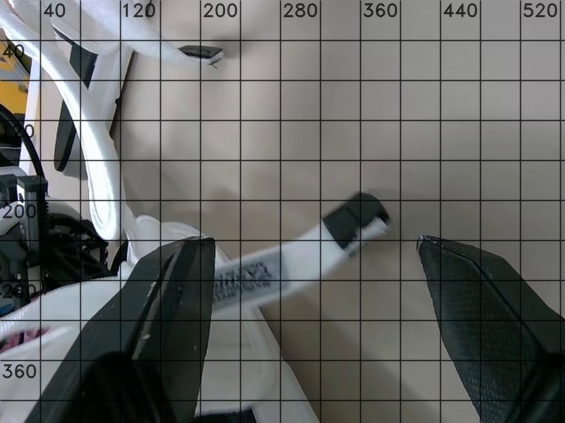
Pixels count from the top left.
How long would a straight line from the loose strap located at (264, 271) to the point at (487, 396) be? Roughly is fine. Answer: 6 centimeters
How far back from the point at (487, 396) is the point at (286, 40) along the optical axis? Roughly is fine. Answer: 8 centimeters
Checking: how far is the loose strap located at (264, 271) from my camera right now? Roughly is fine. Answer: 10 centimeters
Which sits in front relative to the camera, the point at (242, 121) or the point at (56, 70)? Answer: The point at (56, 70)
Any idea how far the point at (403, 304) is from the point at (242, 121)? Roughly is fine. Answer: 11 centimeters
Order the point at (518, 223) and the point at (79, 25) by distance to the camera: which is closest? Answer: The point at (518, 223)
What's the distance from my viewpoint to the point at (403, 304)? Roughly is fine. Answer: 10 centimeters
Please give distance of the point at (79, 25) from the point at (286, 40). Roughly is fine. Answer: 17 centimeters
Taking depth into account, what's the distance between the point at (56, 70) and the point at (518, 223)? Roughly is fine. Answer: 15 centimeters
